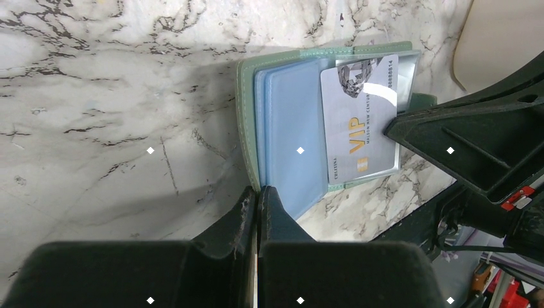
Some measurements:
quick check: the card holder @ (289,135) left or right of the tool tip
Right
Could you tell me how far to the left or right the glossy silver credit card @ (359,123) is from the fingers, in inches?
Right by 2.5in
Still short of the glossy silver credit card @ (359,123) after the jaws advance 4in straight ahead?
Nope
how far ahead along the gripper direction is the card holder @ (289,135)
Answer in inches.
About 0.9in
